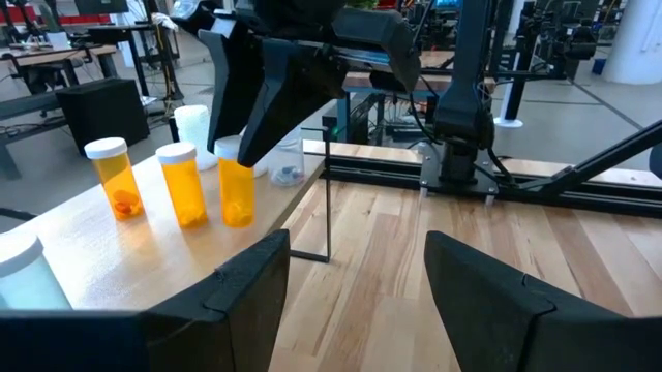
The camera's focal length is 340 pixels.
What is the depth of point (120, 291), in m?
0.20
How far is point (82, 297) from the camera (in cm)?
19.5
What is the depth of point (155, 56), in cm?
427.6
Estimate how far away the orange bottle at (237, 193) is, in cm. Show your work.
True size ≈ 6.8 cm
Edges: (231, 137), (242, 226)
Apparent size = √((242 - 231)² + (226 - 137)²) = 90 px
Distance = focal length · true size / apparent size = 340 · 6.8 / 90 = 25.7 cm
